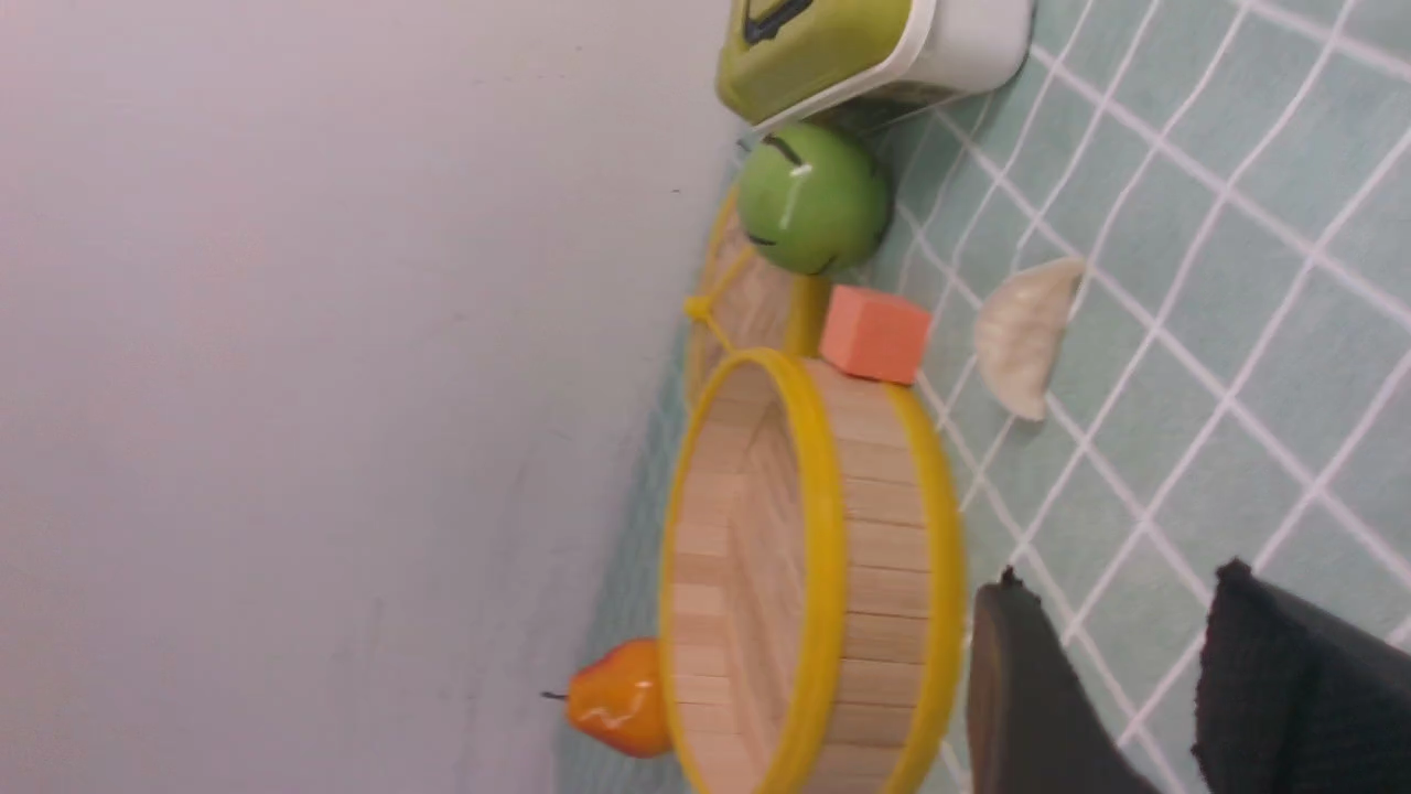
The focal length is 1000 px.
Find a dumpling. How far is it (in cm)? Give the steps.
Position in the image: (1021, 321)
Edge pixels: (1001, 403), (1038, 267)
Apparent span = √((1038 − 1001)² + (403 − 267)²) = 141 px
True span ≈ 5.0 cm
Depth = focal length × true span / apparent span = 1000 × 5.0 / 141 = 35.5 cm
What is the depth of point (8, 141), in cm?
65.7
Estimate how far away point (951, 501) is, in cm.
41.3
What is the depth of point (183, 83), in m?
0.658
